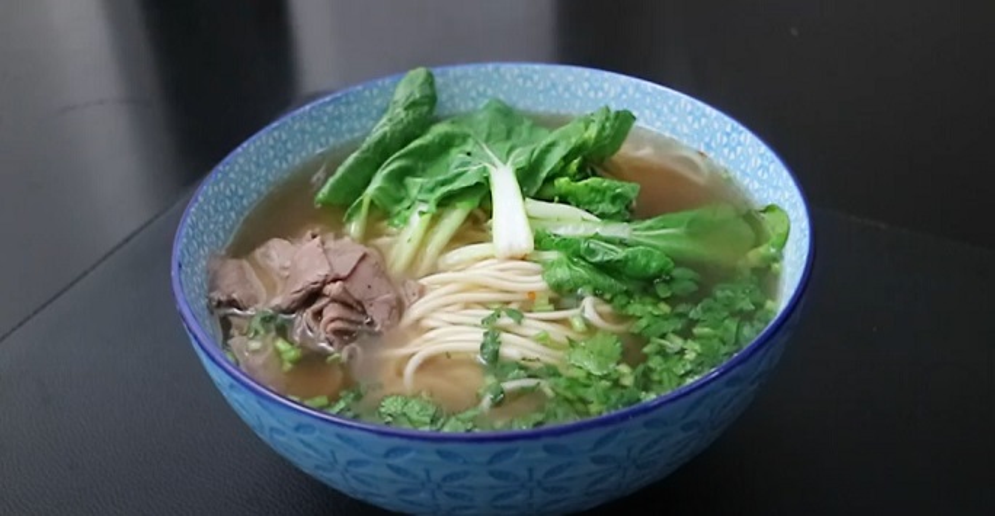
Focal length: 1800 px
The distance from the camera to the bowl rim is 0.46 m.
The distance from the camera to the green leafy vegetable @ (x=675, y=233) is 0.57 m.
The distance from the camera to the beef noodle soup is 0.57 m.
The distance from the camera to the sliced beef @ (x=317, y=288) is 0.56 m.
